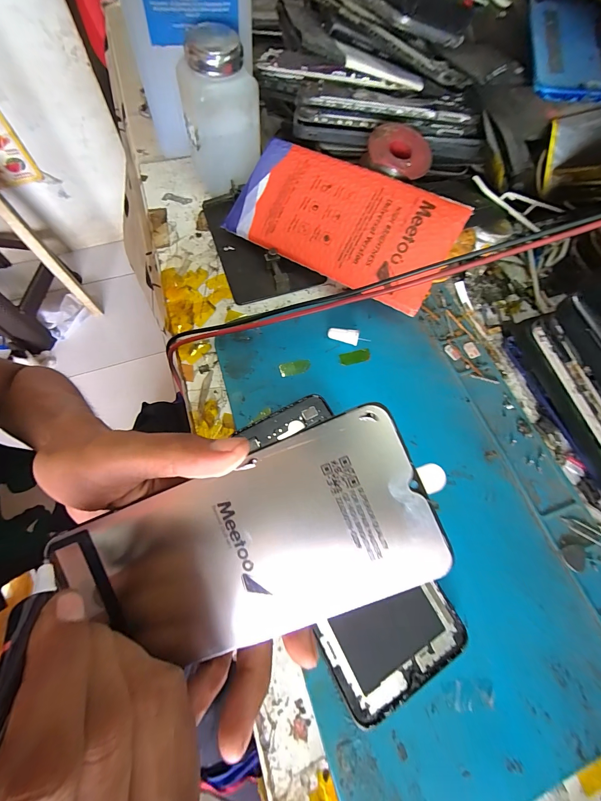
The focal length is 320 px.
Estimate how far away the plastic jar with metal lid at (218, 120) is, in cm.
26.6
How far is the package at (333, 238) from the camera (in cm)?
24.9
